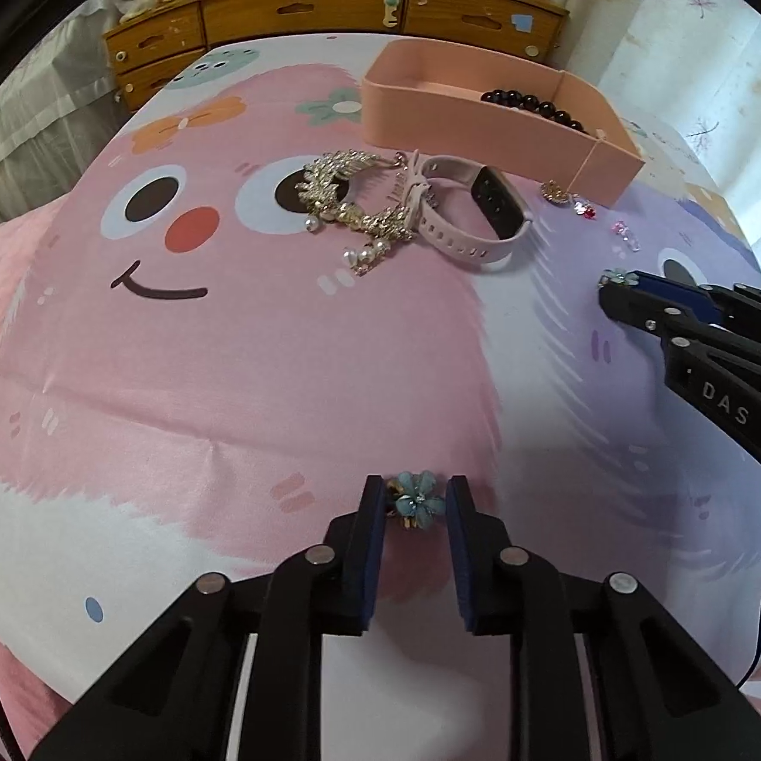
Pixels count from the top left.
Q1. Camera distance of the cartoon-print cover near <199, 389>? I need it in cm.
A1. 13.4 centimeters.

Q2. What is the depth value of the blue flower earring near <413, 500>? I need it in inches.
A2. 4.9 inches.

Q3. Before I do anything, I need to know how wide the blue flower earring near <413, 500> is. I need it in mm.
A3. 15 millimeters.

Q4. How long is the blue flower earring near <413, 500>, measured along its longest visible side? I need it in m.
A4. 0.022 meters.

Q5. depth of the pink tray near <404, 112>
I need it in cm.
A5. 15.9 centimeters.

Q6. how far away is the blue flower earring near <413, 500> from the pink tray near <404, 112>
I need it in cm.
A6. 20.3 centimeters.

